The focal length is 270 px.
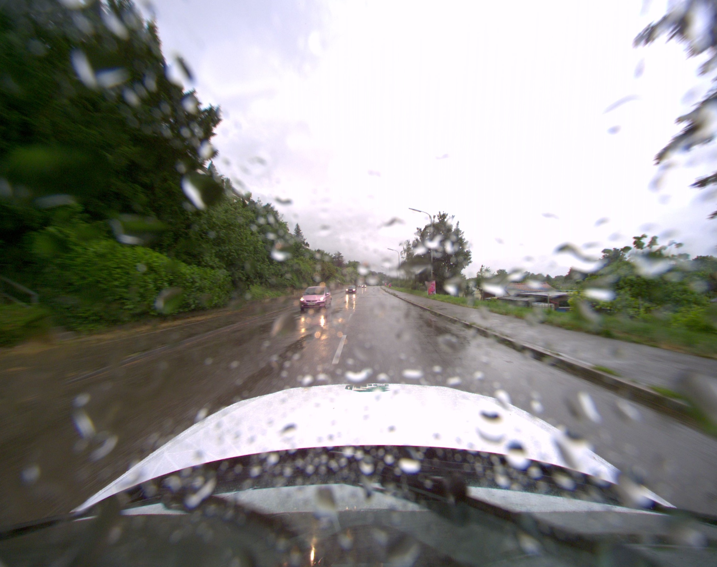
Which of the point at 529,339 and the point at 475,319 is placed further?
the point at 475,319

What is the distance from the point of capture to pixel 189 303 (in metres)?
12.0

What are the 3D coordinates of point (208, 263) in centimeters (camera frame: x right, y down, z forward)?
(-771, -88, 1335)

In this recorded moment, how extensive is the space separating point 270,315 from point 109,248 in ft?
24.8

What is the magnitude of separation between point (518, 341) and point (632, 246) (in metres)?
16.5

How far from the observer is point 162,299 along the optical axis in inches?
420

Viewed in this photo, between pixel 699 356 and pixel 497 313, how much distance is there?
723 cm

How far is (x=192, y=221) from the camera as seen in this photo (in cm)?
1266

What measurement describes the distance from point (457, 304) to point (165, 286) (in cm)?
1568

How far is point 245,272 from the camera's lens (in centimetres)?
1614

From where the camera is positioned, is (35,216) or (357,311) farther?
(357,311)

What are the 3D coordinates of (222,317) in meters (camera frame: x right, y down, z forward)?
(-6.95, 1.72, 13.20)

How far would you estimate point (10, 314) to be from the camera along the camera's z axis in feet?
22.2

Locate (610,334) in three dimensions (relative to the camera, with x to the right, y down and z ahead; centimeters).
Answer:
(617, 130, 671)

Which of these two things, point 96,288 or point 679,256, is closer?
point 96,288

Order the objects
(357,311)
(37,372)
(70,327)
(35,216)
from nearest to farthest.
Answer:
1. (37,372)
2. (35,216)
3. (70,327)
4. (357,311)

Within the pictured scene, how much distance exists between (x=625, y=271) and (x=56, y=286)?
2810cm

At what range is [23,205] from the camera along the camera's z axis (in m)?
7.47

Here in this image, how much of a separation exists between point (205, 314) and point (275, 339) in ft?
28.7

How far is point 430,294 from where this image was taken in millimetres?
26673

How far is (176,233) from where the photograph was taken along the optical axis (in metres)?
11.7

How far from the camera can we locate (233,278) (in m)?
15.4

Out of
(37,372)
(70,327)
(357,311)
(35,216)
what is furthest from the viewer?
(357,311)
